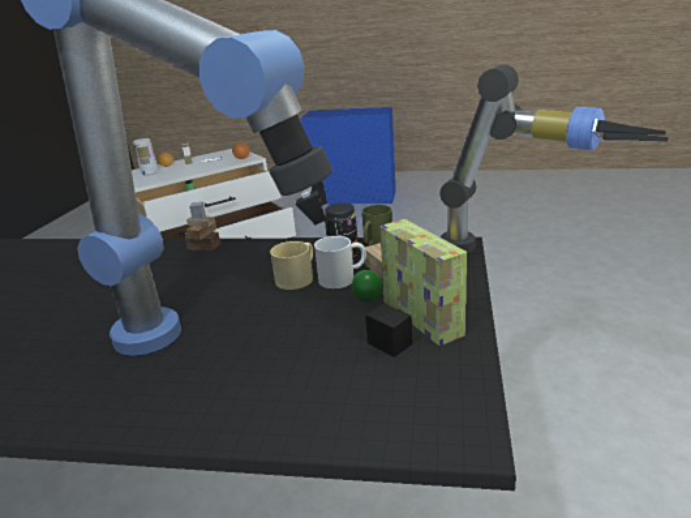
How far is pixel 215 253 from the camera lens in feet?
4.68

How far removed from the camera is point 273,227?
2.19 metres

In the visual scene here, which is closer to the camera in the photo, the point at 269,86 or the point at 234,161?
the point at 269,86

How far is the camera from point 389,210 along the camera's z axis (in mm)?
1368

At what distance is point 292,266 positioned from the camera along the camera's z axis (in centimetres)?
119.1

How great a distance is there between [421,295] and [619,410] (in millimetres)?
1224

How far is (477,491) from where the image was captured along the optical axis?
5.105 ft

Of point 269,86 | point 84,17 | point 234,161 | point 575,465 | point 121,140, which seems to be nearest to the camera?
point 269,86

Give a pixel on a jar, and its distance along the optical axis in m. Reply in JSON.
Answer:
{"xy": [342, 223], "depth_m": 1.269}

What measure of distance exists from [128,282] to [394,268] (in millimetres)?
496

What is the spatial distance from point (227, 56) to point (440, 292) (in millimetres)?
508

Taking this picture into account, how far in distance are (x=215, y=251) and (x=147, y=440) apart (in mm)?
685

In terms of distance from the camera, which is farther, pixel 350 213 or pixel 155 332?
pixel 350 213

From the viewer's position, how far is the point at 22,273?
141.2cm

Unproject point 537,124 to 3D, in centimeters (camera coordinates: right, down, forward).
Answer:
(40.1, -27.9, 110.1)

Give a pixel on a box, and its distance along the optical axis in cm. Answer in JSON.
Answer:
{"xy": [424, 279], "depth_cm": 95.8}

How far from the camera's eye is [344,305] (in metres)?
1.13

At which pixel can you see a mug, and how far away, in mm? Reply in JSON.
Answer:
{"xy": [337, 261], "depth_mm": 1173}

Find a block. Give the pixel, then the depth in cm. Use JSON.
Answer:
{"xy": [204, 243], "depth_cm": 143.9}

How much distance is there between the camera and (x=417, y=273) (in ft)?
3.19

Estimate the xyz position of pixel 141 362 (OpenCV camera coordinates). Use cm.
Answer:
(-38.1, 19.3, 101.2)
